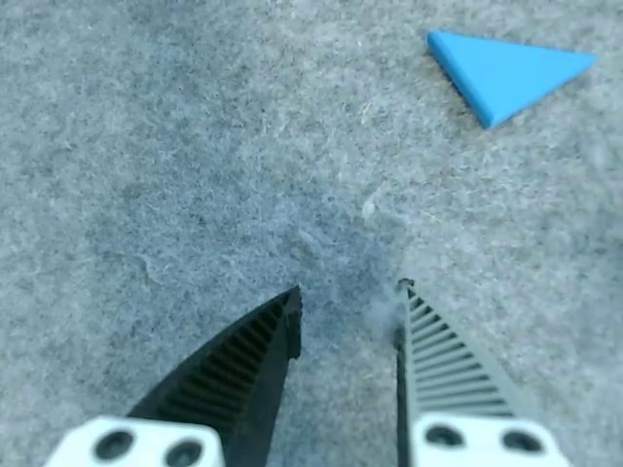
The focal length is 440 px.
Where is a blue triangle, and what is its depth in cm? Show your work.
Pixel: (500, 78)
Endpoints: (500, 123), (512, 44)
Size in the image = sqrt((512 - 500)^2 + (123 - 44)^2) = 80 px
Physical size ≈ 2.4 cm
Depth = focal length * physical size / size in the image = 440 * 2.4 / 80 = 13.2 cm
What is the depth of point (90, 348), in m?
0.143
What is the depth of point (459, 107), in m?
0.137
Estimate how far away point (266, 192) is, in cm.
14.1
